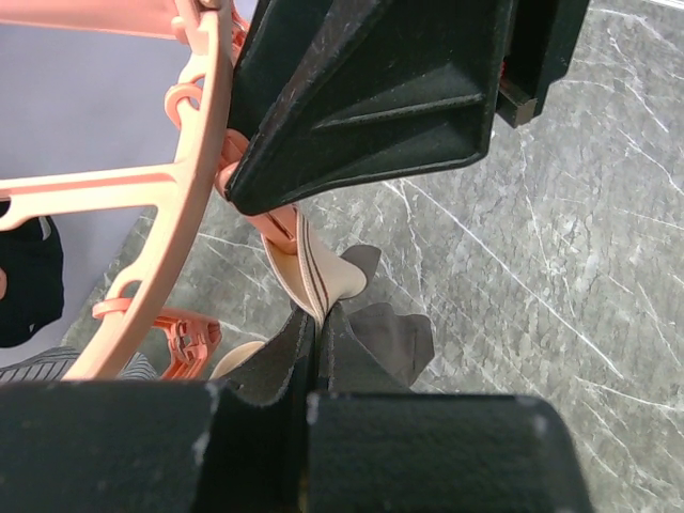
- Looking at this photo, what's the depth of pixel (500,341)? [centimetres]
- Around 46.2 cm.
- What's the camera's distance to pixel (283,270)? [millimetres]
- Around 145 mm.
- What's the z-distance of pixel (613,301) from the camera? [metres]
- Around 0.463 m.
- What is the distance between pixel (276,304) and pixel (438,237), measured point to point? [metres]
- Around 0.209 m.
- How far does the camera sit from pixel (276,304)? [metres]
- Around 0.497 m.
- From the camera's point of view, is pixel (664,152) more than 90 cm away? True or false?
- False.
